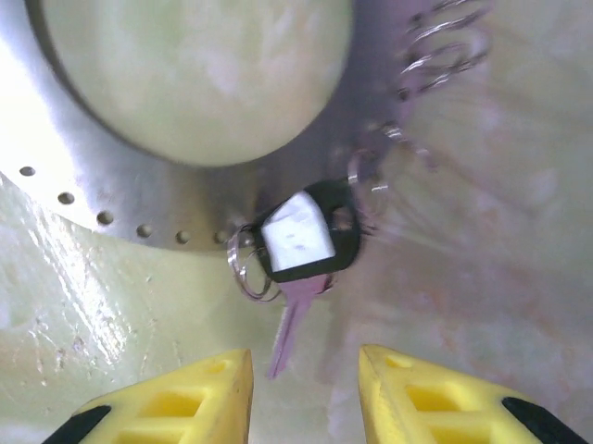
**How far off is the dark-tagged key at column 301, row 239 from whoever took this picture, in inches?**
3.9

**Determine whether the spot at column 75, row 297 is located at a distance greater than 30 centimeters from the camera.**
no

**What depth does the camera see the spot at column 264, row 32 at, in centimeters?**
10.7

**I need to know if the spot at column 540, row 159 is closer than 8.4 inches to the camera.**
yes

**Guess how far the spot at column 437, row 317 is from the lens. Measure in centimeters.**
14.5

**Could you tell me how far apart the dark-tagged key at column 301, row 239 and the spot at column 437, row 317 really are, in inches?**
3.1

